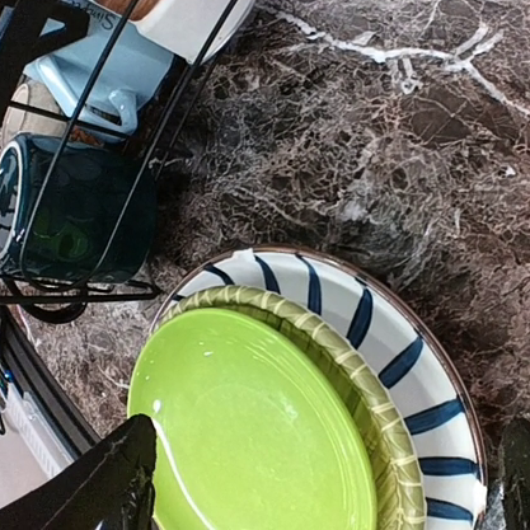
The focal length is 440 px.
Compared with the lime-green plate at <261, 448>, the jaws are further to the right in the image.
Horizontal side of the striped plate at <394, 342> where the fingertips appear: left
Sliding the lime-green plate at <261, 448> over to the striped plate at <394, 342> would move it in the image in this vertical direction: up.
